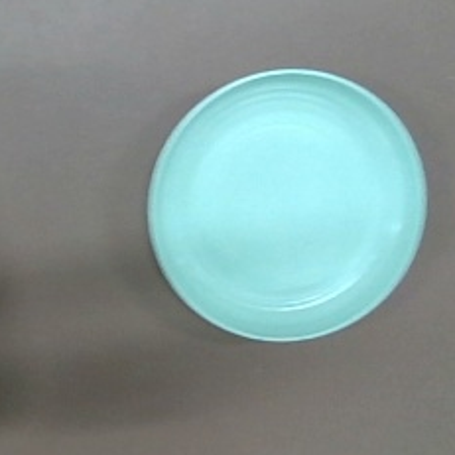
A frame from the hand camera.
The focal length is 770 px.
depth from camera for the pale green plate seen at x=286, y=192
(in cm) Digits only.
56.9
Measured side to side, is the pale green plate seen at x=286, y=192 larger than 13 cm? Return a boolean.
true
